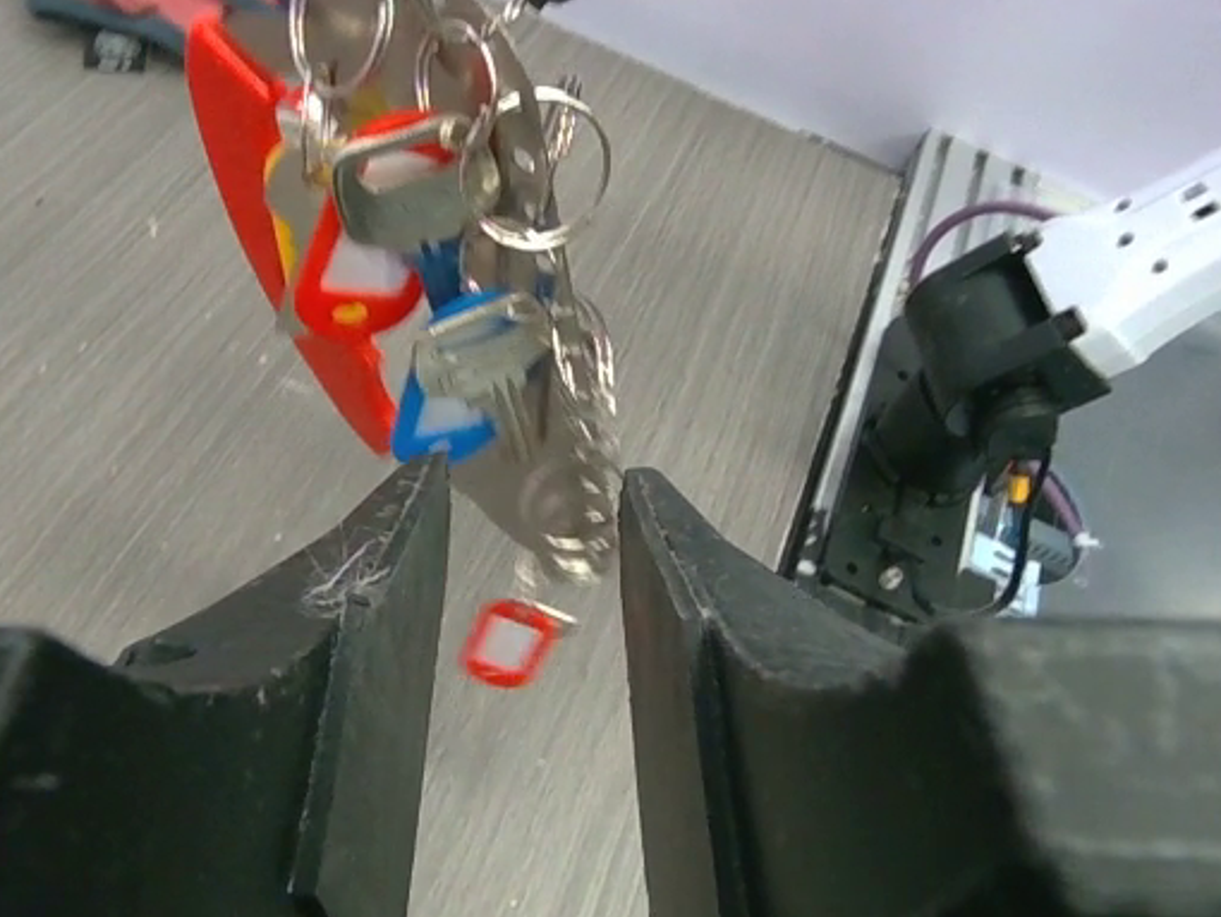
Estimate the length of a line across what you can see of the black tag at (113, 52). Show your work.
Real size ≈ 3.7 cm
Opposite edges: (87, 48), (146, 58)
Size in pixels = sqrt((146 - 87)^2 + (58 - 48)^2) = 60 px
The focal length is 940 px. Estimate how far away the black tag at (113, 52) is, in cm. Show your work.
Distance from the camera = focal length * real size / size in pixels = 940 * 3.7 / 60 = 58.0 cm
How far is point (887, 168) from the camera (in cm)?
75.7
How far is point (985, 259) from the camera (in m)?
0.435
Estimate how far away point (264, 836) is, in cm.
5.9
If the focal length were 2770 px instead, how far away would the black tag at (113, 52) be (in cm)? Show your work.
Distance from the camera = focal length * real size / size in pixels = 2770 * 3.7 / 60 = 170.8 cm
